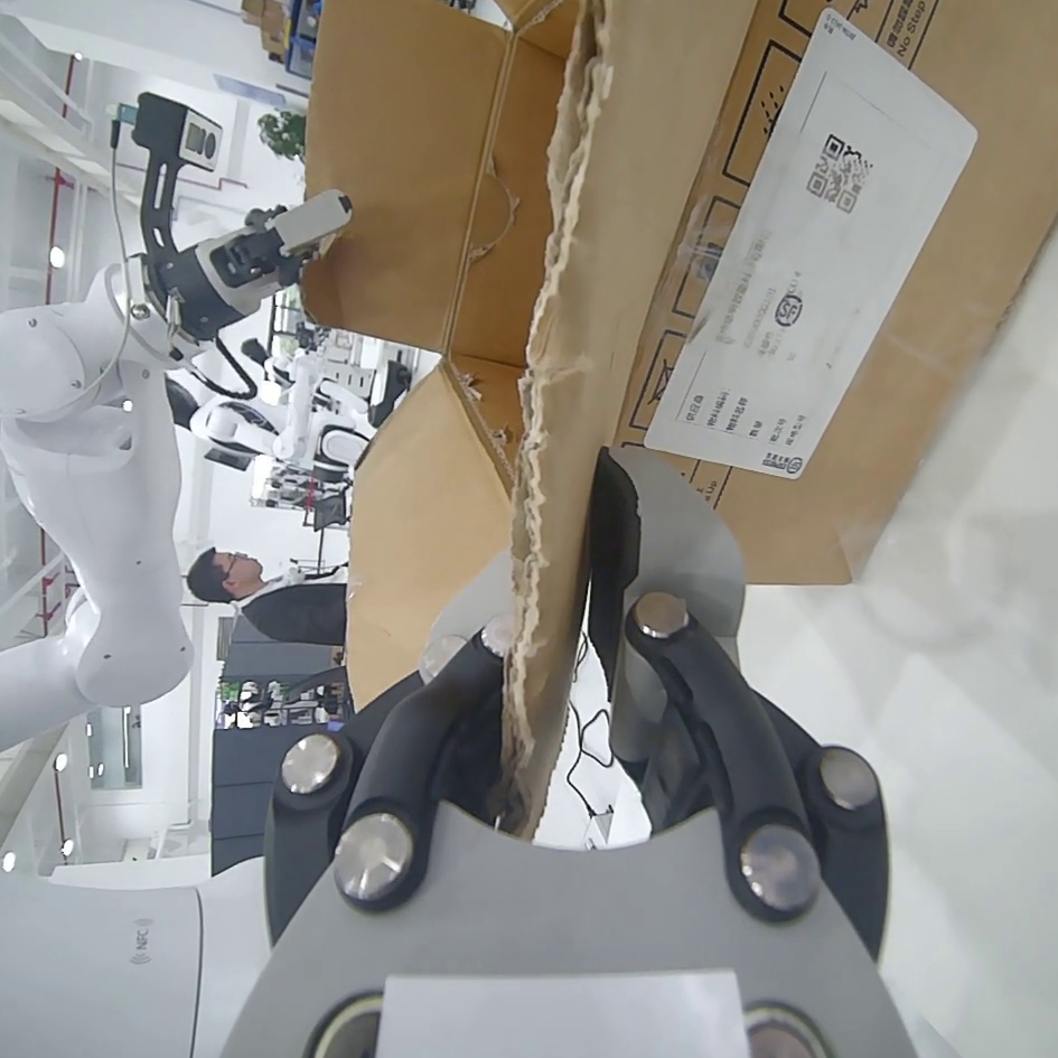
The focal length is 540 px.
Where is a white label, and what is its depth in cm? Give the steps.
Location: (864, 155)
Edge pixels: (735, 466), (903, 66)
Span in the image = √((903 − 735)² + (466 − 66)²) = 434 px
Physical span ≈ 12.5 cm
Distance from the camera = focal length × physical span ÷ span in the image = 540 × 12.5 ÷ 434 = 15.6 cm
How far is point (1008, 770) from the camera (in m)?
0.190
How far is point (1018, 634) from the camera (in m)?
0.194
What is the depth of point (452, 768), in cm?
7.2
